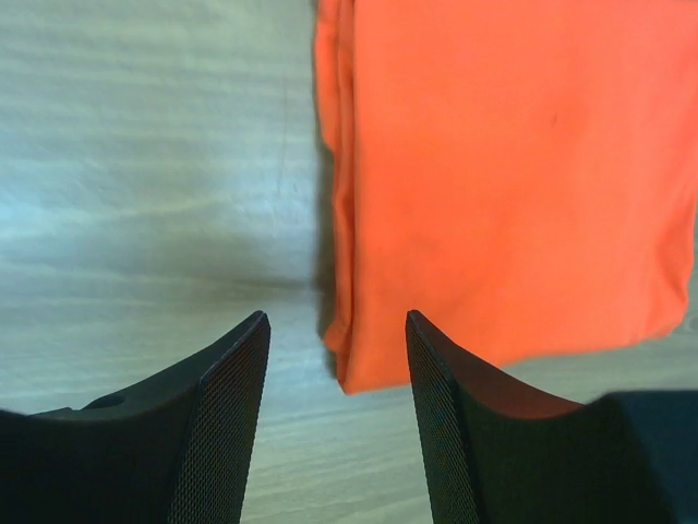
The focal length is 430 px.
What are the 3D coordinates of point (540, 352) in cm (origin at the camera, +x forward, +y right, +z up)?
(24.0, 10.6, -4.9)

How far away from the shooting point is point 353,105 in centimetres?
18.2

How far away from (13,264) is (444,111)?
187 mm

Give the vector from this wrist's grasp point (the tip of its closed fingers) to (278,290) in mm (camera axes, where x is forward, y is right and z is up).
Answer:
(52, -29, 7)

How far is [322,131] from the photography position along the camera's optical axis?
0.19 meters

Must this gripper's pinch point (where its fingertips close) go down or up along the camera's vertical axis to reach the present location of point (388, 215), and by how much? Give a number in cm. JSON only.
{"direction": "up", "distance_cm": 4.1}

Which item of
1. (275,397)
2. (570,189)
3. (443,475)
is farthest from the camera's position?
(570,189)

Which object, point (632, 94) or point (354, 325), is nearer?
point (354, 325)

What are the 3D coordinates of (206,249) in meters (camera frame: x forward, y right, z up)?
(0.187, -0.063, 0.007)

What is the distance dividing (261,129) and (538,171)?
13.9cm

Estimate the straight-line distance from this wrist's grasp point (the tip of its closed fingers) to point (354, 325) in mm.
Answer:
50

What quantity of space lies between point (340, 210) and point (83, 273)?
10.9 centimetres

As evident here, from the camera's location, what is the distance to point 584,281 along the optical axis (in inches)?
9.52

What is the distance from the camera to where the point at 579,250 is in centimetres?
23.7

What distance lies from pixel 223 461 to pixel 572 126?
0.22 metres

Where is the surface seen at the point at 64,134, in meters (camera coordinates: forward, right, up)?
(0.163, -0.109, 0.050)

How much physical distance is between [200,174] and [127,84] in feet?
0.14

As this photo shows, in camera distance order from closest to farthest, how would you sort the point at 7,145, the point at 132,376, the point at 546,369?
the point at 7,145 < the point at 132,376 < the point at 546,369

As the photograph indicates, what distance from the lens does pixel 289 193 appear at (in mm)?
197

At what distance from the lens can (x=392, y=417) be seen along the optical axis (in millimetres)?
233

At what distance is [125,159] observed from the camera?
0.17 m

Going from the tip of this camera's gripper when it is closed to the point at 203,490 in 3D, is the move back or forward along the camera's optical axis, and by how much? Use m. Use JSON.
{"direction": "back", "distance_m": 0.064}

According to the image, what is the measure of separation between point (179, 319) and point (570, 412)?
0.17 metres

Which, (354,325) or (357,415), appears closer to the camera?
(354,325)

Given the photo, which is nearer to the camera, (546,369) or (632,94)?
(632,94)

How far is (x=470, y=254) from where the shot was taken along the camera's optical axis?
211 mm

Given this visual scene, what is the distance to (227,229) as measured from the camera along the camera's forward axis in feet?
0.62
